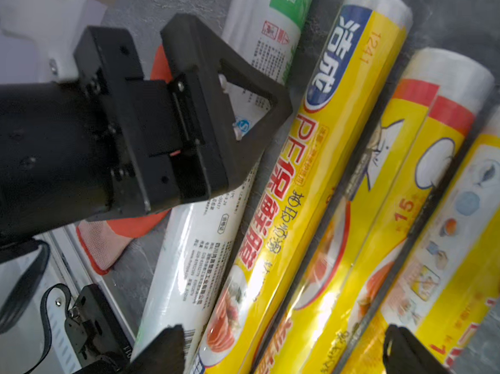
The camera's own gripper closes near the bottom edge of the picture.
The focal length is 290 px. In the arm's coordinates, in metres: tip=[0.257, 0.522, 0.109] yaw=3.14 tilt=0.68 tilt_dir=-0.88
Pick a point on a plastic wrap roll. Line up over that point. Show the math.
Plastic wrap roll: pixel (366, 39)
Spot straight below the gripper: (343, 297)
Gap right in the image ≈ 0.013 m
Gap up in the image ≈ 0.121 m
Image right, in the arm's axes = (cos(yaw), sin(yaw)) = (cos(3.14), sin(3.14)) = (-1.000, 0.002)
Image up, in the arm's axes = (-sin(yaw), cos(yaw)) = (-0.002, -1.000)
Move = gap right × image right + gap up × image up = 0.013 × (-1.000, 0.002) + 0.121 × (-0.002, -1.000) = (-0.013, -0.121) m
Goal = tip + move = (0.257, 0.522) + (-0.013, -0.121) = (0.244, 0.401) m
Length of the move = √((-0.013)² + (-0.121)²) = 0.122 m
Lined up already (within 0.02 m)? 0.122 ≥ 0.02, so no
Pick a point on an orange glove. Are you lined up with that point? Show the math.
Orange glove: pixel (104, 237)
Spot straight below the gripper: (343, 297)
Gap right in the image ≈ -0.258 m
Gap up in the image ≈ 0.009 m
Image right, in the arm's axes = (cos(yaw), sin(yaw)) = (cos(3.14), sin(3.14)) = (-1.000, 0.002)
Image up, in the arm's axes = (-sin(yaw), cos(yaw)) = (-0.002, -1.000)
Move = gap right × image right + gap up × image up = -0.258 × (-1.000, 0.002) + 0.009 × (-0.002, -1.000) = (0.258, -0.010) m
Goal = tip + move = (0.257, 0.522) + (0.258, -0.010) = (0.515, 0.512) m
Length of the move = √(0.258² + (-0.010)²) = 0.258 m
Lined up (within 0.02 m)? 0.258 ≥ 0.02, so no
